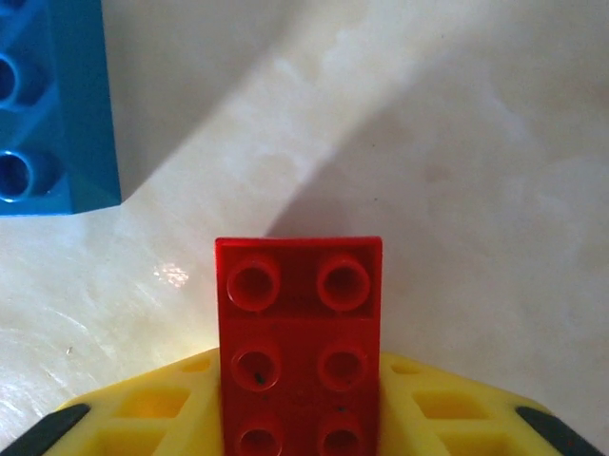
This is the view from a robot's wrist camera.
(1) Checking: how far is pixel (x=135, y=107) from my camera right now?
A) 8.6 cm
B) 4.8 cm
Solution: A
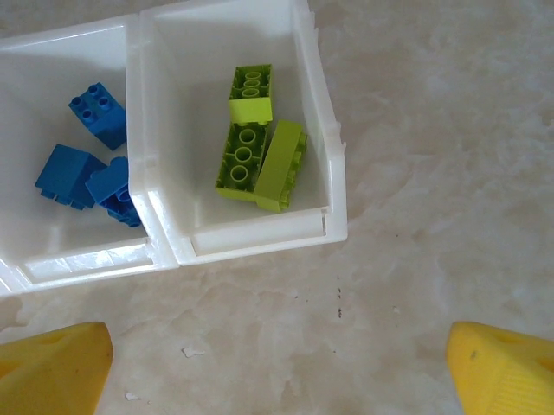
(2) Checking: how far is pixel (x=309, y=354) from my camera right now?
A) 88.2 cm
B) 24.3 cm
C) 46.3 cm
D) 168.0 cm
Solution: B
